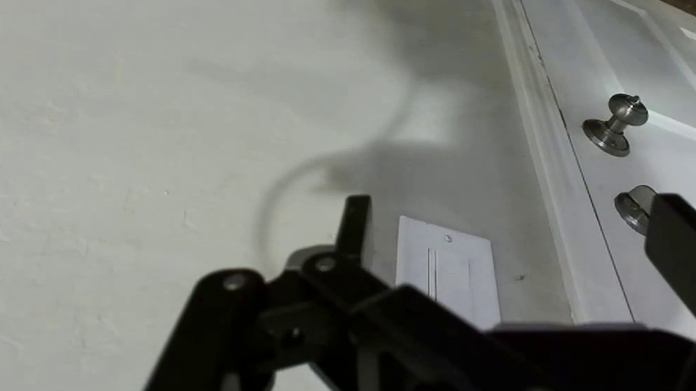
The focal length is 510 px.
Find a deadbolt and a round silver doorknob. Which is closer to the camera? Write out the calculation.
Deadbolt: at (633, 201), depth ≈ 56.2 cm
Round silver doorknob: at (602, 131), depth ≈ 66.0 cm
Comparison: 56.2 < 66.0
Closer to the camera: deadbolt
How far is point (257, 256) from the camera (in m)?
0.33
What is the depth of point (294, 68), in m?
0.51
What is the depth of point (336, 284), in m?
0.11
